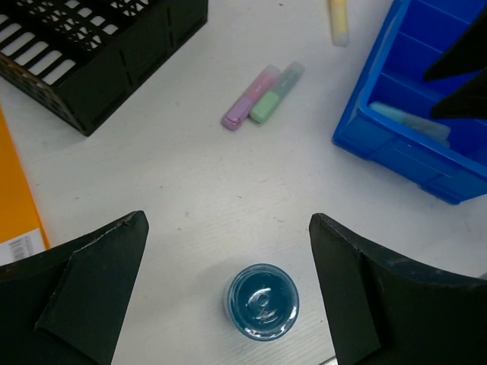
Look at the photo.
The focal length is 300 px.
1. Which is the closer of the green marker at 275,93 and the small blue jar at 261,302 to the gripper's fingertips?
The small blue jar.
2. Sideways direction to move the gripper away from the pink marker at 247,97?
Left.
3. If the gripper picked up the small blue jar at 261,302, would it bring it closer to the camera or farther from the camera to place it at the pink marker at 247,97?
Farther.
4. Which is it in the photo: is the small blue jar at 261,302 up or down from the pink marker at 247,97?
Down.
